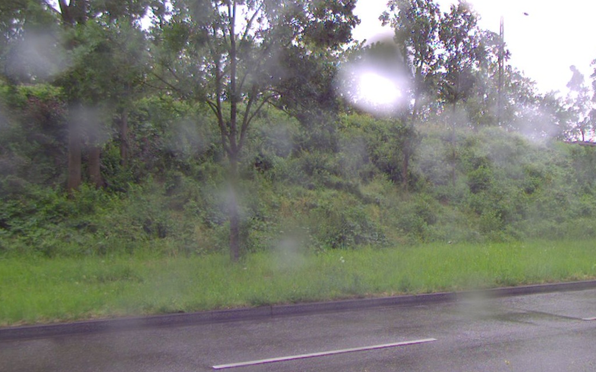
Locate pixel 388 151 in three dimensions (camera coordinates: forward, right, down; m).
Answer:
(23.76, 3.85, -1.39)

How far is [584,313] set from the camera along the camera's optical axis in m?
8.58

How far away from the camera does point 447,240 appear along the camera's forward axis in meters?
18.6

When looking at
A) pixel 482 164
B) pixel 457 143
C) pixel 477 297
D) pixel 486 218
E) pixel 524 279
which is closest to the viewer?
pixel 477 297

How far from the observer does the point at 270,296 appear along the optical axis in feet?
32.7

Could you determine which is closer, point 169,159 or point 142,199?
point 142,199

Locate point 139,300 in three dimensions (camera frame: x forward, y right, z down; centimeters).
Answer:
(927, -248, 174)

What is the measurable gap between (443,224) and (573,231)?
6.15 meters

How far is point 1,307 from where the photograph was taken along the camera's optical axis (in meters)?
8.61

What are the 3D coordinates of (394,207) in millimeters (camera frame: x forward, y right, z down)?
(21495, 3722, 777)

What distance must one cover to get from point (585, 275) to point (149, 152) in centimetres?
1533

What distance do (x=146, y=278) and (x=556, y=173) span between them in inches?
945

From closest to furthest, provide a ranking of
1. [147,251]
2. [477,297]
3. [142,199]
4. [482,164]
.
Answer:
1. [477,297]
2. [147,251]
3. [142,199]
4. [482,164]

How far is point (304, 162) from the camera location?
22134mm

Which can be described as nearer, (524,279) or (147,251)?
(524,279)

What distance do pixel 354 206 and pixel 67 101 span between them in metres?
9.24

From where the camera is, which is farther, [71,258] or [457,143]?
[457,143]

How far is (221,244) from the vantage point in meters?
14.4

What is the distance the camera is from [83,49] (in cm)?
1035

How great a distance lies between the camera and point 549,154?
102 ft

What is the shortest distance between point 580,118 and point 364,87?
35.5 m

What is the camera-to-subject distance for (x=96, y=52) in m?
10.4

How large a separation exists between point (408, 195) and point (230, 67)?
11920 millimetres
